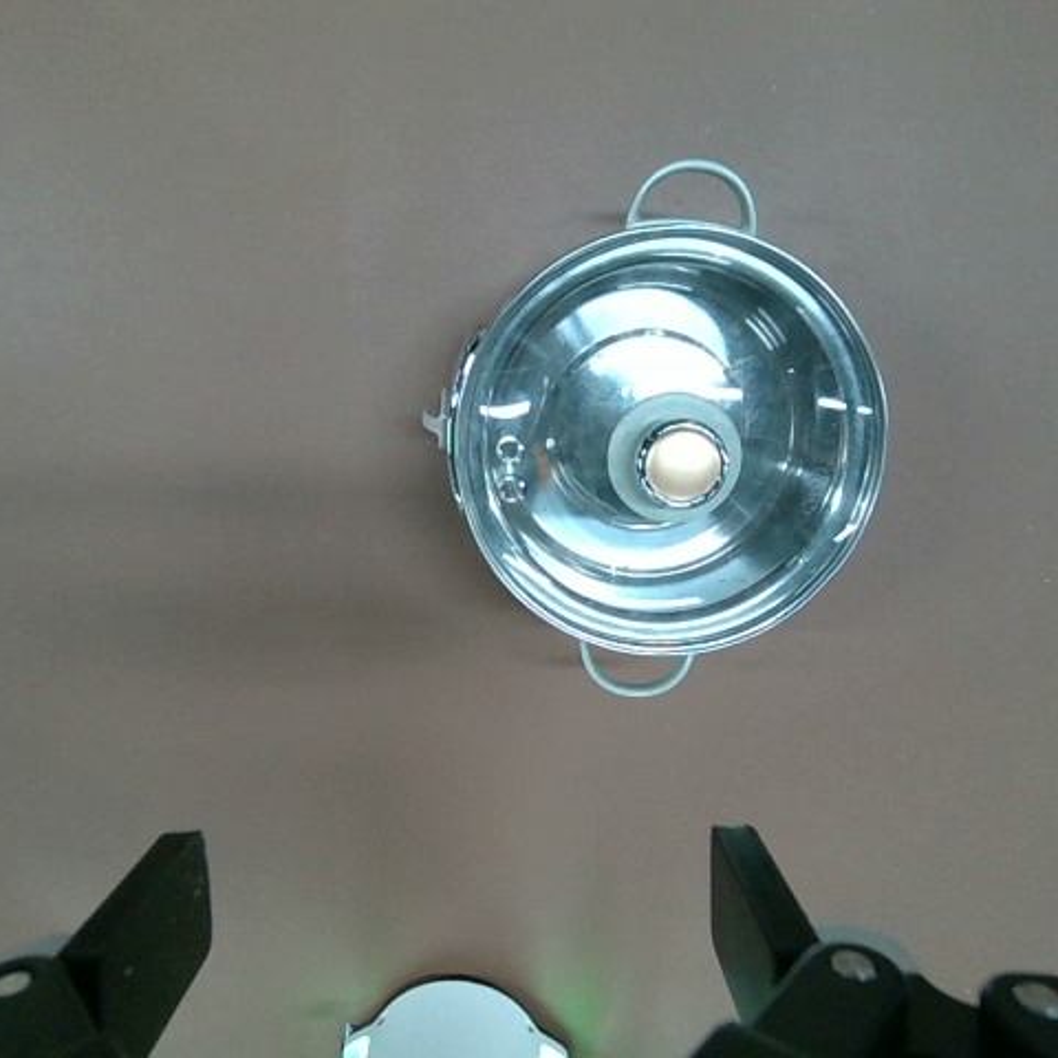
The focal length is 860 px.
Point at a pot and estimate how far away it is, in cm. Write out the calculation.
Pixel: (660, 428)
Edge pixels: (505, 584), (835, 296)
Span in pixels = √((835 - 505)² + (584 - 296)²) = 438 px
Physical span ≈ 23.9 cm
Distance from the camera = focal length · physical span / span in pixels = 860 · 23.9 / 438 = 46.9 cm
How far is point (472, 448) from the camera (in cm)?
49.3
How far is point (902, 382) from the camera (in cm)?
59.0
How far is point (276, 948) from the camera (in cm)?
70.2
